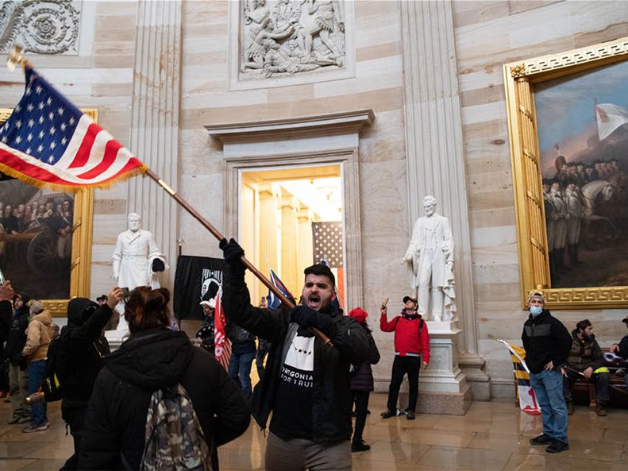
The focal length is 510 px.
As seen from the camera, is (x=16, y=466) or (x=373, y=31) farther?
(x=373, y=31)

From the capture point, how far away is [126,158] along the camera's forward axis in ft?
12.7

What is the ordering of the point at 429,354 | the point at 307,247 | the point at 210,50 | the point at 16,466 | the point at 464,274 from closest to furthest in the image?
the point at 16,466
the point at 429,354
the point at 464,274
the point at 210,50
the point at 307,247

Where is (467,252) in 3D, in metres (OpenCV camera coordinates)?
(2.83, 0.31, 9.48)

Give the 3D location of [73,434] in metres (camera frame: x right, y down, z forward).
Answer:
(-1.74, 1.43, 3.63)

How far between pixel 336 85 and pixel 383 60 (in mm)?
1120

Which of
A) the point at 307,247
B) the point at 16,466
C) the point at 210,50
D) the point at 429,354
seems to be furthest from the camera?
the point at 307,247

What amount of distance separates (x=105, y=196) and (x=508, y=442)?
9.20 metres

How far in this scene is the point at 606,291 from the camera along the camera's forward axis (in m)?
8.57

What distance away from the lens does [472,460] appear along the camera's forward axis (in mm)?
5358

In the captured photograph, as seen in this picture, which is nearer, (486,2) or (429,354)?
(429,354)

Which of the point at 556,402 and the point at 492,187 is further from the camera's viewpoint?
the point at 492,187

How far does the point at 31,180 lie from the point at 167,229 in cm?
747

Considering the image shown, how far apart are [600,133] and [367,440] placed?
6763 mm

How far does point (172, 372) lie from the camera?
2311 mm

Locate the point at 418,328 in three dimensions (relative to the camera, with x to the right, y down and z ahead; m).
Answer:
(1.52, 1.36, 7.47)

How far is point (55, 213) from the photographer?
11145mm

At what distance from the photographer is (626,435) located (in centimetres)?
627

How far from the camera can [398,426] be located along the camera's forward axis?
6861 mm

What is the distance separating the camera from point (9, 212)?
1117 cm

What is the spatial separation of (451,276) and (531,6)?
5.54 metres

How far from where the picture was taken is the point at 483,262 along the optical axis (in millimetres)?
9540

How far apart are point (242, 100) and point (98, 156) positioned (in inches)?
312
